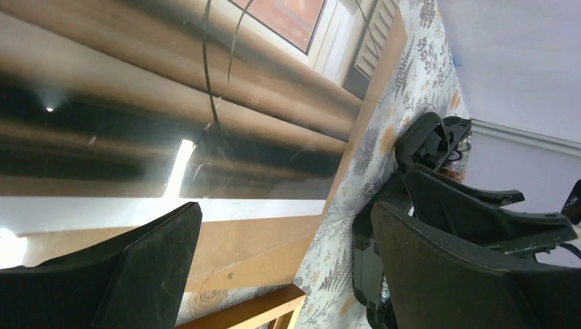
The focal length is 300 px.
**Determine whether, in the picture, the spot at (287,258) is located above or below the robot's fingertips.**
below

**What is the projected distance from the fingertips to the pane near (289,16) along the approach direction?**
~11.3 cm

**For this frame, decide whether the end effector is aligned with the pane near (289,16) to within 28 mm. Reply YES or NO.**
NO

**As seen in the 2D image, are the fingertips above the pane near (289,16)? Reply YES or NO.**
NO

